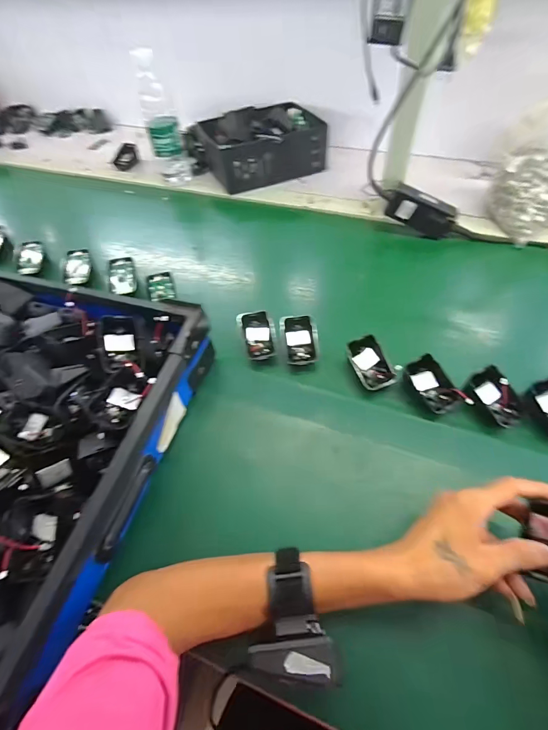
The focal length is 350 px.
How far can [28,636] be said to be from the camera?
26.7 cm

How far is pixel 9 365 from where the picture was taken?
0.400m

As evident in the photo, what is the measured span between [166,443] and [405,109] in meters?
0.586

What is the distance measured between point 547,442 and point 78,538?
49.9cm

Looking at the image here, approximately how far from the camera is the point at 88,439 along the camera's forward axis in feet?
1.182

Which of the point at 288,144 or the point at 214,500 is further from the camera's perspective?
the point at 288,144

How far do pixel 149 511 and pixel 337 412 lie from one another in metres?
0.253

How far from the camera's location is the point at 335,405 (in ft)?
1.511

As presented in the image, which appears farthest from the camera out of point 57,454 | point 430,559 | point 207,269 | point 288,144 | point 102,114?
point 102,114

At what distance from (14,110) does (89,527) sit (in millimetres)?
1352

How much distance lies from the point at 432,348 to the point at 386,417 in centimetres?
41.0

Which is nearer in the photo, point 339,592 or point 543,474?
point 339,592

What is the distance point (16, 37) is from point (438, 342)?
60.69 inches

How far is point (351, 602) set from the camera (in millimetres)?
278

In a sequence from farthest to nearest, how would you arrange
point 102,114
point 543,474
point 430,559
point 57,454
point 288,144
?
point 102,114 → point 288,144 → point 543,474 → point 57,454 → point 430,559

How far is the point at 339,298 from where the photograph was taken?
2.746 feet

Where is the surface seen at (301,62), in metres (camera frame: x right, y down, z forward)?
(0.069, -0.771, 0.884)

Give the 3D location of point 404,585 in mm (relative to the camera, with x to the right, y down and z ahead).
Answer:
(101, 171, 270)

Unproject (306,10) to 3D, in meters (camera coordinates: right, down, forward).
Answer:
(0.076, -0.837, 0.820)

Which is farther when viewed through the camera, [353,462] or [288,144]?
[288,144]

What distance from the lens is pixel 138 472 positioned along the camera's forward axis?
0.359m

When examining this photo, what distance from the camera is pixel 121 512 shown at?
345mm

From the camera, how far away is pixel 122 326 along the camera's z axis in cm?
40.5
